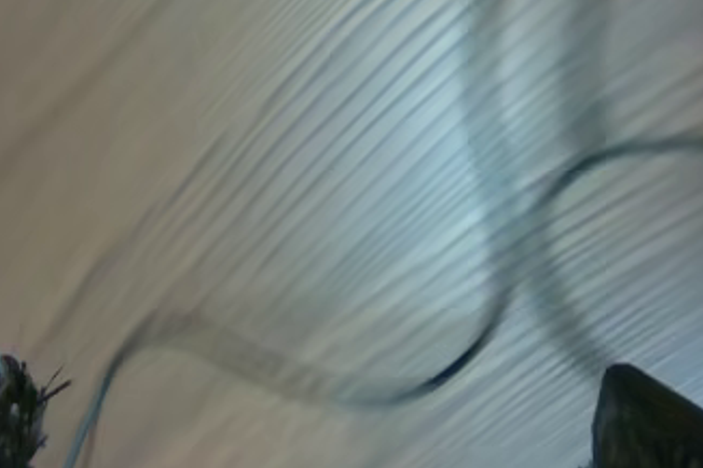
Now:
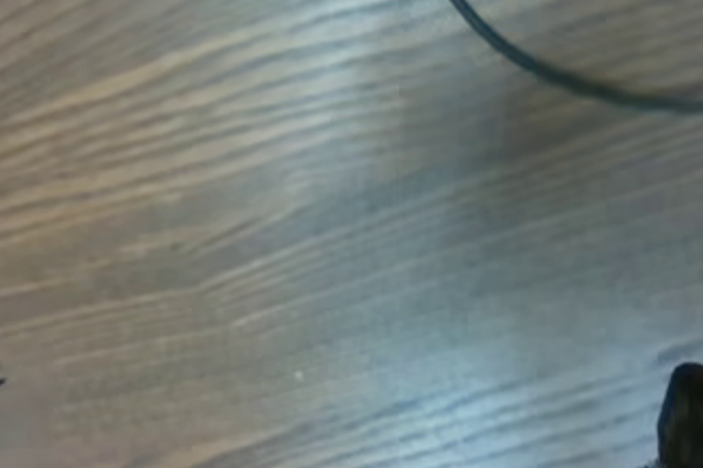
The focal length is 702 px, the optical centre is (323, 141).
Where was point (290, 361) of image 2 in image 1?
out of view
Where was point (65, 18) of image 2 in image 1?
[141, 405]
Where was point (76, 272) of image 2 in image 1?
out of view
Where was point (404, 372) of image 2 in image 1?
out of view
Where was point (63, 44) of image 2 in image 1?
[144, 421]
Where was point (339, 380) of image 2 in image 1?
out of view
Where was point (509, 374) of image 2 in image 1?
out of view
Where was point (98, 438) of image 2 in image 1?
out of view
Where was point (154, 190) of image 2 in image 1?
out of view
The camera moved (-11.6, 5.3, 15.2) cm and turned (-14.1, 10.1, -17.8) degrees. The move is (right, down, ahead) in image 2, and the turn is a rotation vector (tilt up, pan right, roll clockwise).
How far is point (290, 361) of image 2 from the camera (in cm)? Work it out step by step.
Match in image 1: out of view, so can't triangulate
Depth by eye ≈ 29.0 cm
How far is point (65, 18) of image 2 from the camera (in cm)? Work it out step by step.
Match in image 1: (141, 405)
Lens distortion: small
With the camera's turn undone = (141, 405) rotated by (14.1, -10.1, 17.8) degrees = (-33, 148)
Shift in y = 148 - 18 = 130 px
Pixels from centre = 148 - 141 = 7 px
Depth = (focal length · move down - pixels from centre · move ahead) / shift = (702 · 5.3 - 7 · 15.2) / 130 = (3720.6 - 106.4) / 130 = 3614.2 / 130 = 27.8 cm
